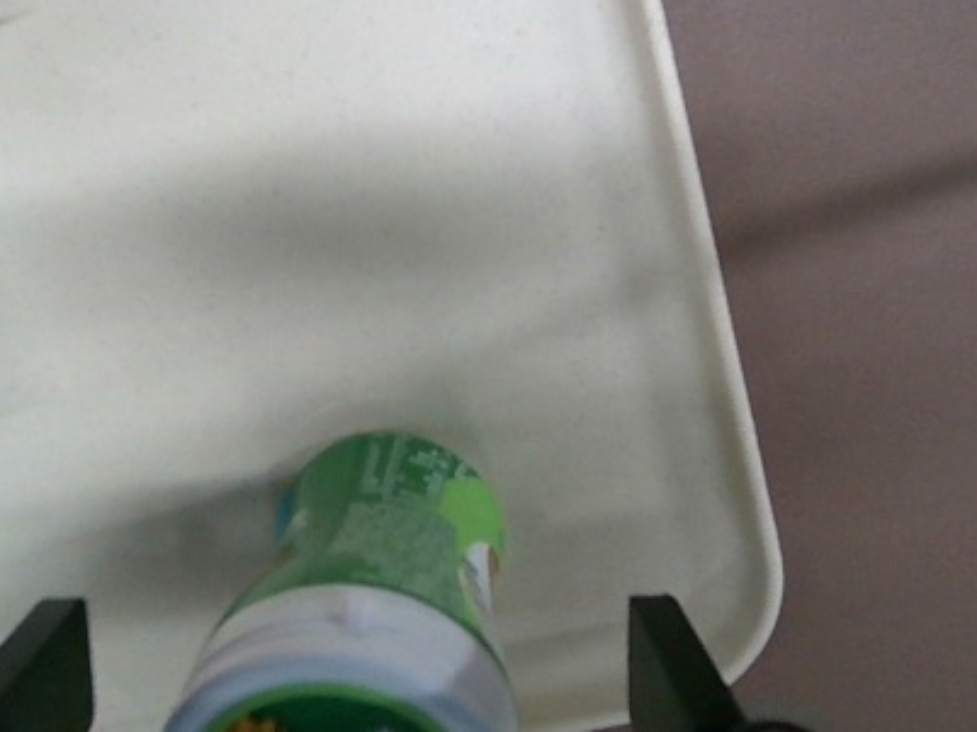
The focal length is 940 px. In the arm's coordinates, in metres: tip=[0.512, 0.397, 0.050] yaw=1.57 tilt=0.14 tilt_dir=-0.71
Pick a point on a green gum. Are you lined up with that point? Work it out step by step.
Green gum: pixel (370, 640)
Where the gripper would land: (367, 607)
Gap right in the picture ~ 0.003 m
Gap up in the picture ~ 0.007 m, after correcting for the viewing angle (in raw pixels, the point is below the landing spot)
Picture right, in the arm's axes = (cos(yaw), sin(yaw)) = (cos(1.57), sin(1.57)) = (0.001, 1.000)
Picture up, in the arm's axes = (-sin(yaw), cos(yaw)) = (-1.000, 0.001)
Move = gap right * picture right + gap up * picture up = 0.003 * (0.001, 1.000) + 0.007 * (-1.000, 0.001) = (-0.007, 0.003) m
Goal = tip + move = (0.512, 0.397) + (-0.007, 0.003) = (0.505, 0.400) m
Length of the move = sqrt((-0.007)**2 + 0.003**2) = 0.008 m
Lined up (within 0.02 m)? 0.008 < 0.02, so yes
